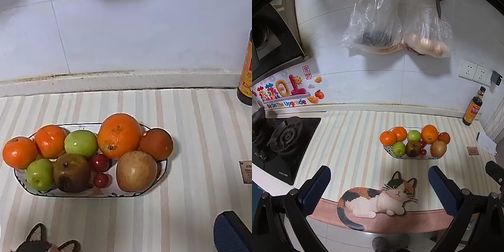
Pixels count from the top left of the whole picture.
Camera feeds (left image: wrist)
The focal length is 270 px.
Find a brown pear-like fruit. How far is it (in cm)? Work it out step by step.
Position in the image: (136, 170)
Endpoints: (115, 171), (158, 171)
Size in the image = 158 − 115 = 43 px
True size ≈ 6.6 cm
Distance = focal length × true size ÷ size in the image = 270 × 6.6 ÷ 43 = 41.4 cm
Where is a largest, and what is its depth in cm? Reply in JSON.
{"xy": [120, 136], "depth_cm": 43.4}
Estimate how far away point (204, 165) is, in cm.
46.6
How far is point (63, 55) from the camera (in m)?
0.570
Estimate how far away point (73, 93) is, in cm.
63.3
